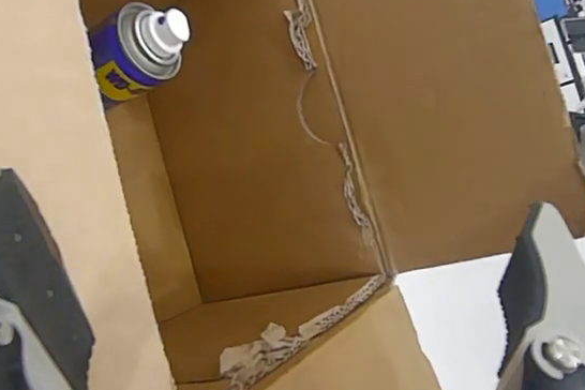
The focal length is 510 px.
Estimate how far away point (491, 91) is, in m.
0.285
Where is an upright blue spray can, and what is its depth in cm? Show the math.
Pixel: (136, 53)
Opposite edges: (122, 7), (157, 86)
Apparent size = √((157 - 122)² + (86 - 7)²) = 86 px
True size ≈ 4.5 cm
Distance from the camera = focal length · true size / apparent size = 510 · 4.5 / 86 = 26.7 cm
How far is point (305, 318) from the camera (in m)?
0.281
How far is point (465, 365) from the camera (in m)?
2.647
